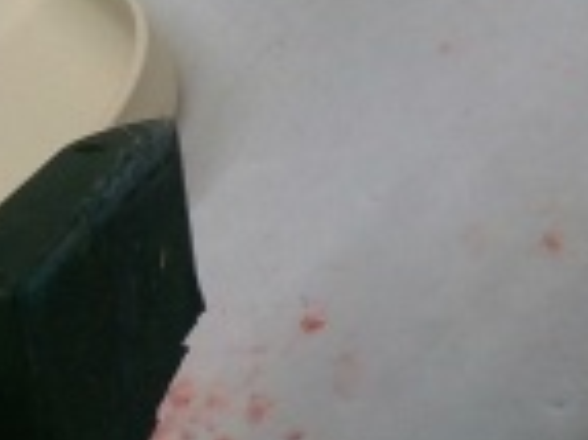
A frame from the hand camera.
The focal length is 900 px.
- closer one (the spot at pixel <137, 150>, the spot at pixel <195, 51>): the spot at pixel <137, 150>
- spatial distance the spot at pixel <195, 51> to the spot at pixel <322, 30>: 0.03 m
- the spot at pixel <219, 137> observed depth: 0.20 m
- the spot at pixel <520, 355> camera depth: 0.15 m
